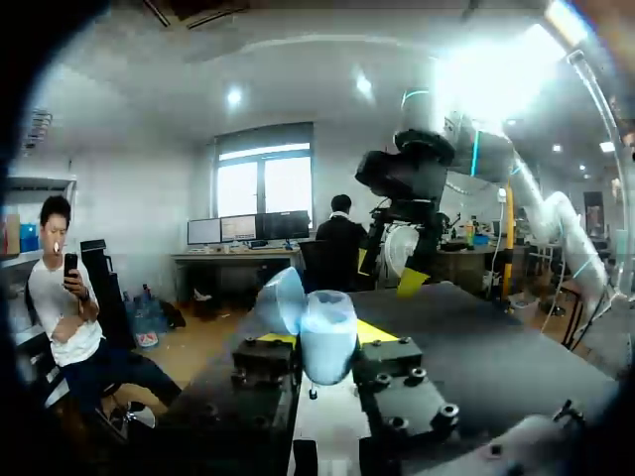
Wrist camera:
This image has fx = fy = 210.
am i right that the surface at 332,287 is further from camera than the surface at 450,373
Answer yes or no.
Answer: Yes
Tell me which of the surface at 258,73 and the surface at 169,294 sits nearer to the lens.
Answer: The surface at 258,73
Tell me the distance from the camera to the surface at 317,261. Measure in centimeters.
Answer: 167 cm
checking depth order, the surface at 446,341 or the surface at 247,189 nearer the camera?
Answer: The surface at 446,341
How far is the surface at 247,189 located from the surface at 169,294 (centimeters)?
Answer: 191 cm
